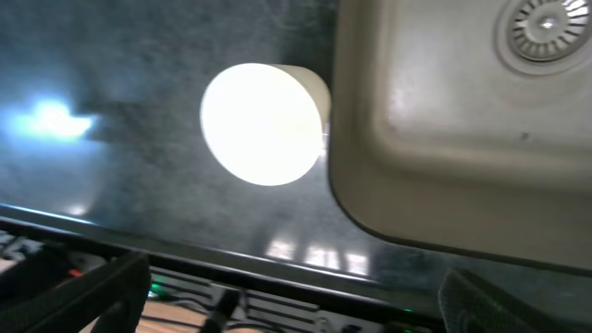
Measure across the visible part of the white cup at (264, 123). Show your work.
True size ≈ 7.2 cm
Opposite edges: (260, 184), (268, 65)
Apparent size = √((268 − 260)² + (184 − 65)²) = 119 px
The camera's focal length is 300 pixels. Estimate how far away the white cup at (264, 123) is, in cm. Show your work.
Distance = focal length × true size / apparent size = 300 × 7.2 / 119 = 18.2 cm
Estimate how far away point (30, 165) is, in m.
0.381
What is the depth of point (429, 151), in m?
0.418
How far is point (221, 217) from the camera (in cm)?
33.4
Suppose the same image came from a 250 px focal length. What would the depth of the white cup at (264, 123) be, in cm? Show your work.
Distance = focal length × true size / apparent size = 250 × 7.2 / 119 = 15.1 cm
